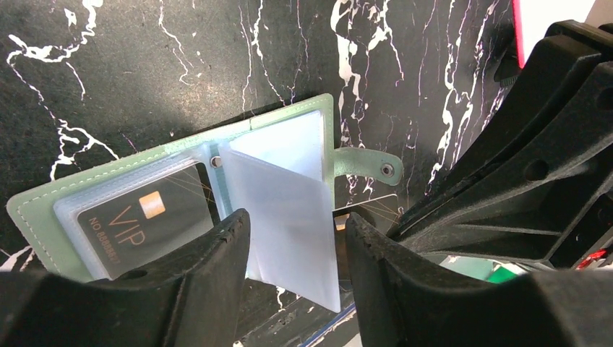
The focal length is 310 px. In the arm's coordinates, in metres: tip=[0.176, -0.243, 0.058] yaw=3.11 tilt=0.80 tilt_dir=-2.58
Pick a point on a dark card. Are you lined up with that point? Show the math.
Dark card: pixel (141, 224)
Where the gripper would land if lowered straight down: (295, 213)
Offset right in the picture ≈ -0.059 m
Offset up in the picture ≈ -0.002 m
Picture right, in the arm's axes = (cos(yaw), sin(yaw)) = (cos(3.11), sin(3.11)) = (-1.000, 0.032)
Picture up, in the arm's axes = (-sin(yaw), cos(yaw)) = (-0.032, -1.000)
Move = offset right × picture right + offset up × picture up = -0.059 × (-1.000, 0.032) + (-0.002) × (-0.032, -1.000) = (0.059, 0.000) m
New position = tip + move = (0.176, -0.243) + (0.059, 0.000) = (0.235, -0.243) m
Length of the move = √(0.059² + 0.000²) = 0.059 m
Lined up (within 0.02 m)? 0.059 ≥ 0.02, so no
